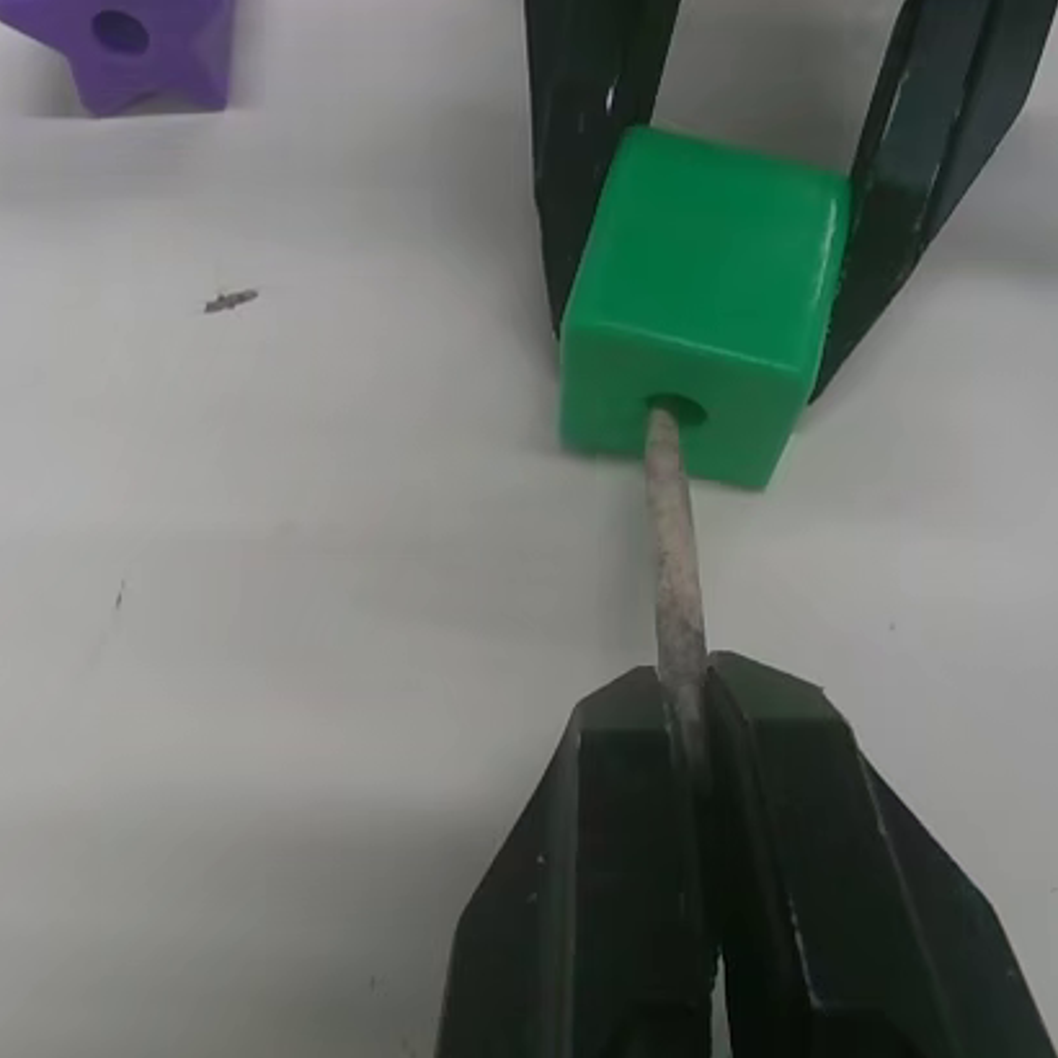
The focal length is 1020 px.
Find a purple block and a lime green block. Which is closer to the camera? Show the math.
Purple block: at (135, 42), depth ≈ 14.3 cm
Lime green block: at (713, 254), depth ≈ 11.0 cm
Compare the depths: 11.0 < 14.3
Closer to the camera: lime green block
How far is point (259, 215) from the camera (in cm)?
14.4
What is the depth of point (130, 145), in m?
0.149
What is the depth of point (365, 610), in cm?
12.0
